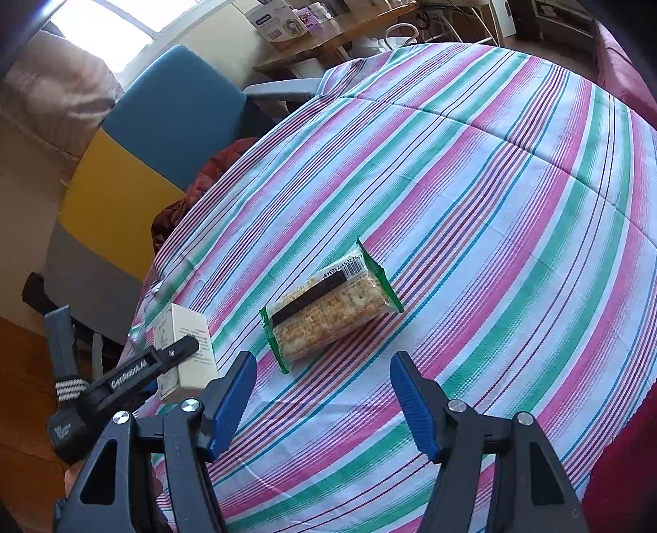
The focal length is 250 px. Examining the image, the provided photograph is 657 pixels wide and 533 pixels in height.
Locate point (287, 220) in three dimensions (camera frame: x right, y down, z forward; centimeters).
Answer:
(-4.4, -4.9, 26.6)

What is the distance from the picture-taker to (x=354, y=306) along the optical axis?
162 millimetres

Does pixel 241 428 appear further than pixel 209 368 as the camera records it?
No

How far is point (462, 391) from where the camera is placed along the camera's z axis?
0.124m

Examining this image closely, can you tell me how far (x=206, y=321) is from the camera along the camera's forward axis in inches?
10.12

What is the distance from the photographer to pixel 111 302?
0.738 meters

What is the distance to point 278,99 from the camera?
0.550 meters

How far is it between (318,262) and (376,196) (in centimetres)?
8.0

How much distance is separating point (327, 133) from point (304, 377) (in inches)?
11.37

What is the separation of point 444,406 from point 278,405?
15.4 cm

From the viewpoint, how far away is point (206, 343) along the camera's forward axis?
0.236 metres

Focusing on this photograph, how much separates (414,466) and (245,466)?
0.504ft

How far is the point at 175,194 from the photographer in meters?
0.713

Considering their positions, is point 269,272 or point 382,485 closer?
point 382,485

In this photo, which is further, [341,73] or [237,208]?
[341,73]

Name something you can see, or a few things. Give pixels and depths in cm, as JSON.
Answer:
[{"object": "chair", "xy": [171, 109], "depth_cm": 57.4}, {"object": "box", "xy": [197, 370], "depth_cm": 20.5}, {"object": "cracker packet", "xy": [330, 309], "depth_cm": 17.0}]

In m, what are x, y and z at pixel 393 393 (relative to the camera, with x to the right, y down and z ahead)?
(0.043, 0.082, 0.146)

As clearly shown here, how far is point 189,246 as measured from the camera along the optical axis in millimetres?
332
